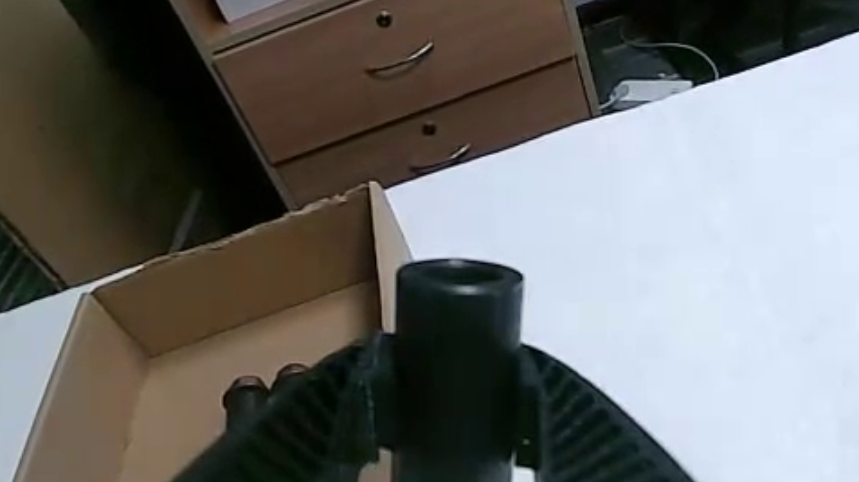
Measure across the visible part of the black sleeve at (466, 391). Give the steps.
Actual size ~ 2.1 cm
Edge pixels: (396, 388), (522, 394)
Size in pixels = sqrt((522 - 396)**2 + (394 - 388)**2) = 126 px
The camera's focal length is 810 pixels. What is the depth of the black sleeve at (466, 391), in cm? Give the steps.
Distance from the camera = focal length * actual size / size in pixels = 810 * 2.1 / 126 = 13.5 cm
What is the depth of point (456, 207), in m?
0.399
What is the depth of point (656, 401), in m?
0.279
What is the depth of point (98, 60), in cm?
113.3
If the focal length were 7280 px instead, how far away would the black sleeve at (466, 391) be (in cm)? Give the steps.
Distance from the camera = focal length * actual size / size in pixels = 7280 * 2.1 / 126 = 121.3 cm
